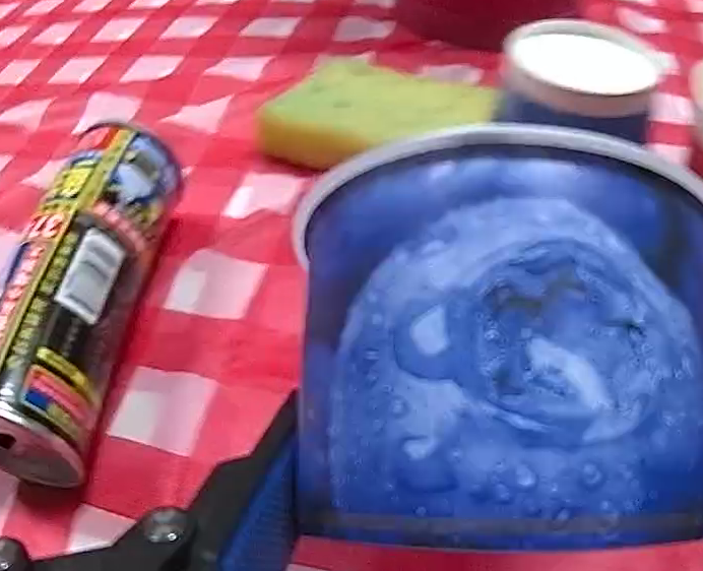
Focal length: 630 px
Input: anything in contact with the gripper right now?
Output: Yes, the gripper's jaw is up against the big blue cup with the water-droplet print.
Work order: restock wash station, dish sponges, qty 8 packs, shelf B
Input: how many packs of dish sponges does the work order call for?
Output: It calls for 8 packs of dish sponges.
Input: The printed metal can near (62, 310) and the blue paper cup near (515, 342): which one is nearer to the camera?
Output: the blue paper cup
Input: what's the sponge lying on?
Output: on the checked tablecloth
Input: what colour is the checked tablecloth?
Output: The tablecloth is red and white.
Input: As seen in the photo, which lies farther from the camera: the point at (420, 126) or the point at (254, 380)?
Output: the point at (420, 126)
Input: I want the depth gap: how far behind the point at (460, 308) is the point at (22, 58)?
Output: 32.7 centimeters
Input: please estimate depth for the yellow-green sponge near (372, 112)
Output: 27.2 centimeters
